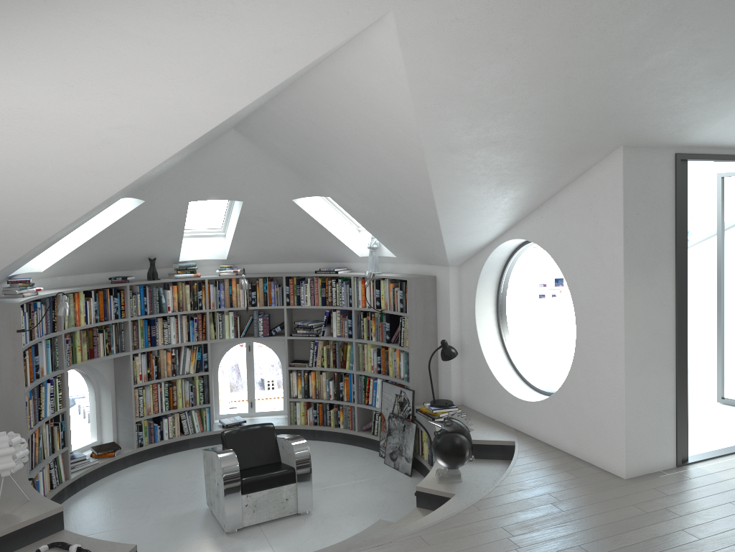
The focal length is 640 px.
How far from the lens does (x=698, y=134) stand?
4673 mm

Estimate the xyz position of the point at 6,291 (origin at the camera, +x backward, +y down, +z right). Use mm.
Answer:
(-5747, 312, -3258)

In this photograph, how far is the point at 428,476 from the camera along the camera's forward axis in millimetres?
5292

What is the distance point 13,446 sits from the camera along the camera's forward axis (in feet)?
14.7

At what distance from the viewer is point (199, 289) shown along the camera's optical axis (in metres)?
7.64

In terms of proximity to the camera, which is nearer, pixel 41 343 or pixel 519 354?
pixel 41 343

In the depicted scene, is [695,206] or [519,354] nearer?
[695,206]

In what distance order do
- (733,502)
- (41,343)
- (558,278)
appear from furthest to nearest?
(558,278), (41,343), (733,502)

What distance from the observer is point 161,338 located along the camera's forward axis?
7458mm

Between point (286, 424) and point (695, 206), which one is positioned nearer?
point (286, 424)

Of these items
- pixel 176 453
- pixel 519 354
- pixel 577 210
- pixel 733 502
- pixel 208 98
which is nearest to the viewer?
pixel 208 98

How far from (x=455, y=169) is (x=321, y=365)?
407 cm

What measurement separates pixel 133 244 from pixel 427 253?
10.5ft

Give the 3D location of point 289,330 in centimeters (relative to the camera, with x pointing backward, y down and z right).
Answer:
(-795, 92, -97)

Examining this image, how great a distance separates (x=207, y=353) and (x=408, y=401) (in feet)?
8.49

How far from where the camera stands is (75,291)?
6.47 m

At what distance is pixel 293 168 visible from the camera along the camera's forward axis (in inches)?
242

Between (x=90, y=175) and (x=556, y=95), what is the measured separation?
274 cm

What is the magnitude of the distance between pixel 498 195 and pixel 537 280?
29.0m

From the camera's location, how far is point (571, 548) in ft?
12.2

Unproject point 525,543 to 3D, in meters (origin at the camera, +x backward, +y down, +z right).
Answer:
(-3.80, 1.71, 0.94)

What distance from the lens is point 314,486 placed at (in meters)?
6.43

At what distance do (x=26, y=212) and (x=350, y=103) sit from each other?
2101 mm
